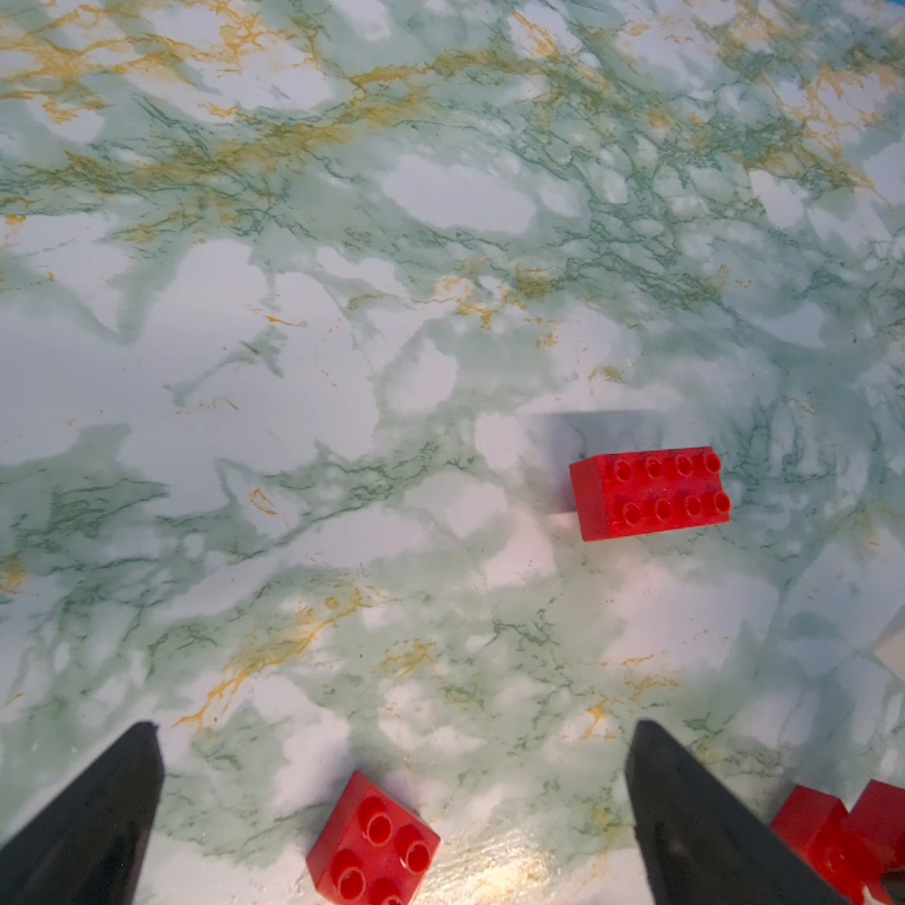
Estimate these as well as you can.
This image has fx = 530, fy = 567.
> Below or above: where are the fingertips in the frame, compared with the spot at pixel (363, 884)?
The fingertips appear above the spot at pixel (363, 884) in the frame.
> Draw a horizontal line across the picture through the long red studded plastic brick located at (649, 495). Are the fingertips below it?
Yes.
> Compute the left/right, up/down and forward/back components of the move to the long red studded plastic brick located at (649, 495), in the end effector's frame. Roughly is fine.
Go 11 centimeters to the right, 3 centimeters down and 13 centimeters forward.
